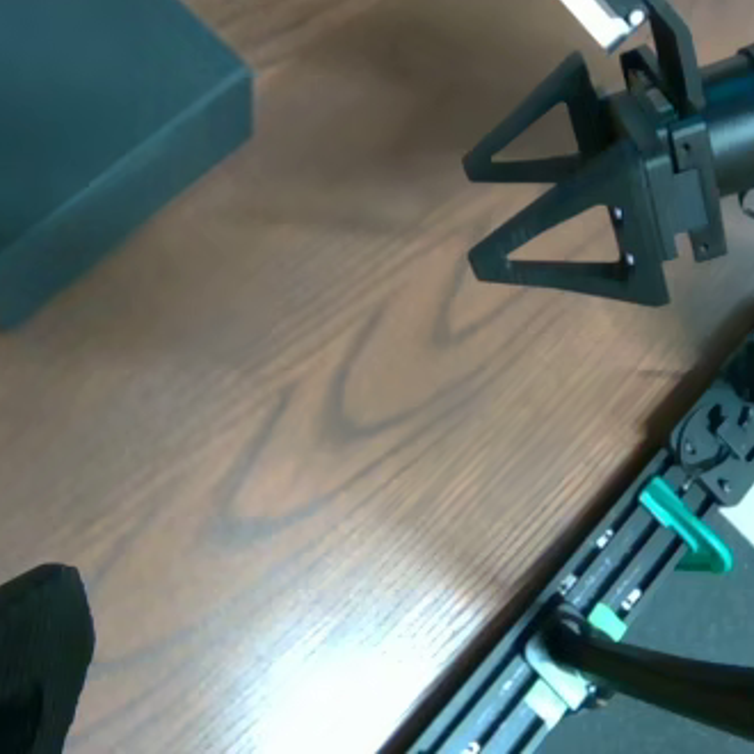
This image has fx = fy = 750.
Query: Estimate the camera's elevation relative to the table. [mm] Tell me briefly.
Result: It's 483 millimetres up.
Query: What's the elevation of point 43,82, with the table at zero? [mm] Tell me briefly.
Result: It's 89 millimetres up.
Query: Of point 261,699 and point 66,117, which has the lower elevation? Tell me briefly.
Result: Point 261,699 is lower.
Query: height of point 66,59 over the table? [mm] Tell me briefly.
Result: It's 89 millimetres up.
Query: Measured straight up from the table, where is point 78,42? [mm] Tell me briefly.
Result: It's 90 millimetres up.
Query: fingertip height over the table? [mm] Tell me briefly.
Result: I'd estimate 385 millimetres.
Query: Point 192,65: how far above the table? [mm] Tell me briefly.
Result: Its height is 89 millimetres.
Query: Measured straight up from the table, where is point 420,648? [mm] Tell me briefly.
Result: Its height is 0 millimetres.
